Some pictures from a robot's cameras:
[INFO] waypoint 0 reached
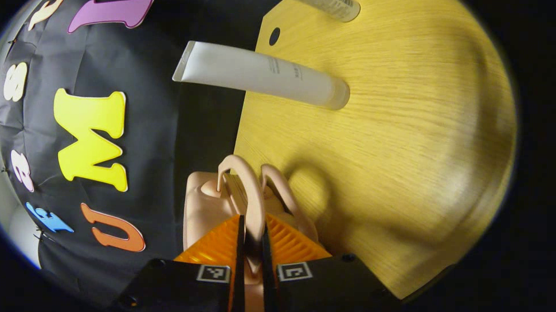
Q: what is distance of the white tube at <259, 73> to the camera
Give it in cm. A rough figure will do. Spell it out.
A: fourteen centimetres
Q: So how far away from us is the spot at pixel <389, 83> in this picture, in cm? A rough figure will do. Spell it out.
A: fifteen centimetres
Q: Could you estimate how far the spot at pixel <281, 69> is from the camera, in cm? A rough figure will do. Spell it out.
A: fifteen centimetres
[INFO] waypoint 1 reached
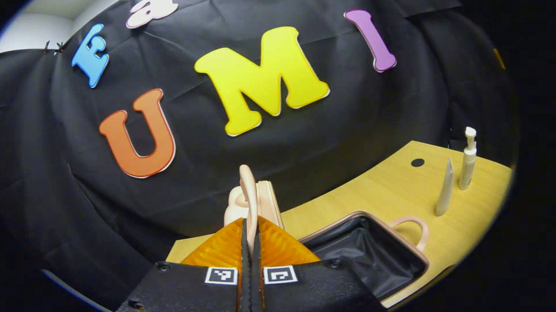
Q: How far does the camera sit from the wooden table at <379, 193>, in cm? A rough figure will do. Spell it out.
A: forty-nine centimetres
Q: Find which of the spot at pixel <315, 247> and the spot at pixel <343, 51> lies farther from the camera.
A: the spot at pixel <343, 51>
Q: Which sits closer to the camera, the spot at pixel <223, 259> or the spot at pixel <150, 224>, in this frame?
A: the spot at pixel <223, 259>
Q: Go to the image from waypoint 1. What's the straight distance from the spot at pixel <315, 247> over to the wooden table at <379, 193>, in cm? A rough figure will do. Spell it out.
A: twenty-eight centimetres
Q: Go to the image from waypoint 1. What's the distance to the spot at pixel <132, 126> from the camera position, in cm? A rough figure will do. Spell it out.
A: forty-six centimetres
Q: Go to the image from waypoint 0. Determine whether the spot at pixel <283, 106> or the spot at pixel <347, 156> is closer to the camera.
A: the spot at pixel <347, 156>
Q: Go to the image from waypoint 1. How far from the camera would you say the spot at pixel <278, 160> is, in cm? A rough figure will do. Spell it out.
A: fifty-five centimetres
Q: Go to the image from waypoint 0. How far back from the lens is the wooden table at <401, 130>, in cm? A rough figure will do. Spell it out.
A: fourteen centimetres
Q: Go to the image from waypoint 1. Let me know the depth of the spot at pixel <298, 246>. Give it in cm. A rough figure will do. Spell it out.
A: ten centimetres
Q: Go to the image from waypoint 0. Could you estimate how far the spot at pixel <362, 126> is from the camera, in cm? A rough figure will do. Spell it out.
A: eighteen centimetres
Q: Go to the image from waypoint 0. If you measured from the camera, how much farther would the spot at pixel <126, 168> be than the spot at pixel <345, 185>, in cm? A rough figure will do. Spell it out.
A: twenty-two centimetres
